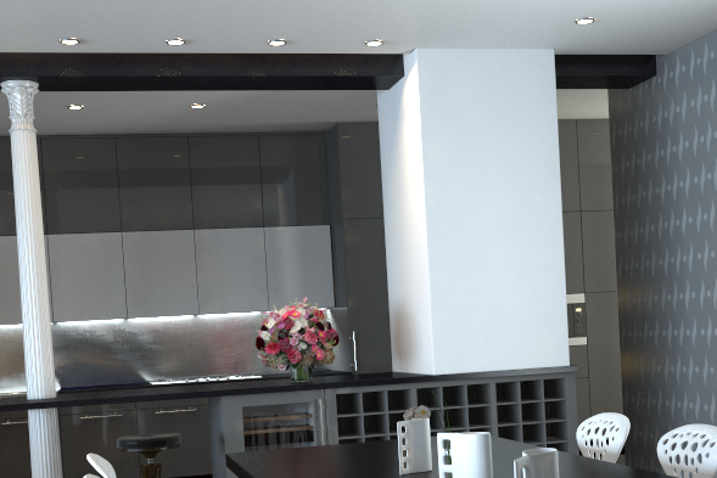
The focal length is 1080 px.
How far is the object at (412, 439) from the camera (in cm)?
382.4
